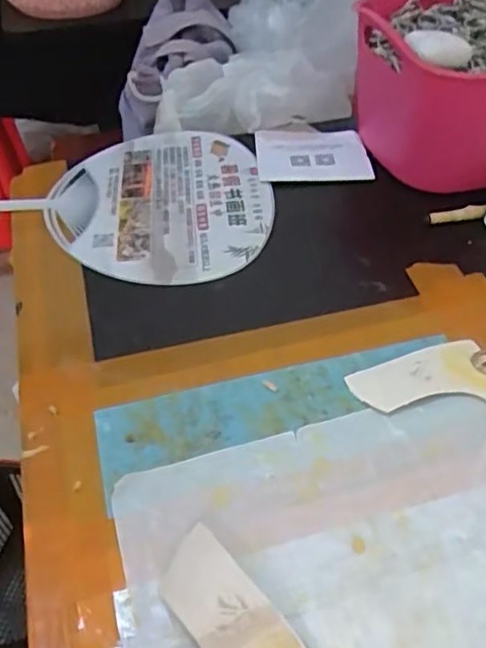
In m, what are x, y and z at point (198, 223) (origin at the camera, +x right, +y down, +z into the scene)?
(-0.039, -0.088, 0.549)

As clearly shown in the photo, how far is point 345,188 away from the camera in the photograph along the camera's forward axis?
1.914 feet

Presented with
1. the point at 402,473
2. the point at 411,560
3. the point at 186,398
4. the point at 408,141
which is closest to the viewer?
the point at 411,560

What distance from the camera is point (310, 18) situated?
2.568ft

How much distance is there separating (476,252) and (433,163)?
107mm

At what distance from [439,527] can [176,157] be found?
1.410 feet

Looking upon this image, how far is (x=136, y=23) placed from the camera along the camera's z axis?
892 millimetres

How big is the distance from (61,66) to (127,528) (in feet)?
2.985

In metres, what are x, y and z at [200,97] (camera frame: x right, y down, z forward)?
(-0.044, -0.237, 0.653)

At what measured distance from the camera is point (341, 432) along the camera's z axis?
0.393 metres

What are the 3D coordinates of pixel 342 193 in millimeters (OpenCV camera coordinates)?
(93, -121, 579)

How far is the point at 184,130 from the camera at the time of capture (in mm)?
664

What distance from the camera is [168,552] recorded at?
0.337 metres

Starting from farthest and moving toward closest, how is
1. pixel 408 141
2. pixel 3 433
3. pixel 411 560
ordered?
1. pixel 3 433
2. pixel 408 141
3. pixel 411 560

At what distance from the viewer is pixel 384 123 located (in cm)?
57.5

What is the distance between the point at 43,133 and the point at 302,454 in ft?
5.144

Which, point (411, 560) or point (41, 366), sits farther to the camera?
point (41, 366)

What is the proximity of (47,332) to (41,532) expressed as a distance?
0.154 m

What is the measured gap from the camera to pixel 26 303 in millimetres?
488

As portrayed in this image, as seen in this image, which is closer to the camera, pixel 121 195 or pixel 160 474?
pixel 160 474

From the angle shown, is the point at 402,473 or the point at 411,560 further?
the point at 402,473

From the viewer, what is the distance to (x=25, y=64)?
1.066 metres

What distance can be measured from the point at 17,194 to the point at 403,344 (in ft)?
1.261
